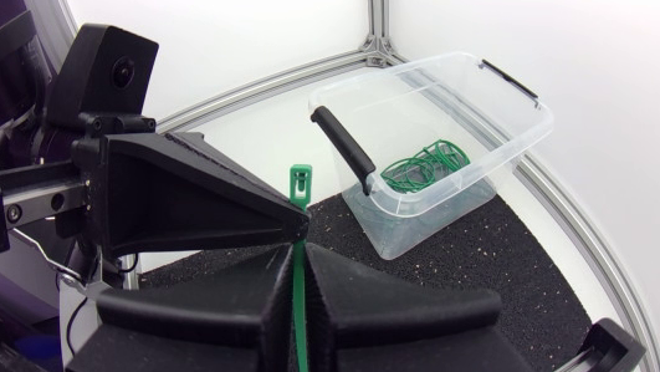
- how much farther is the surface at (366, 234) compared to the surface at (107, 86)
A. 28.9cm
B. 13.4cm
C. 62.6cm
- A.
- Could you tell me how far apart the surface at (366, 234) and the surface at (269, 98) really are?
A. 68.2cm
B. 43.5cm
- B.
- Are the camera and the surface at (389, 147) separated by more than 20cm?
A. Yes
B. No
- A.
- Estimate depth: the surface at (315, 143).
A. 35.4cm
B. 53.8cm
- B.
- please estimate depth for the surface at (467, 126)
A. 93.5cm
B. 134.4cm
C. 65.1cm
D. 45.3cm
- D.
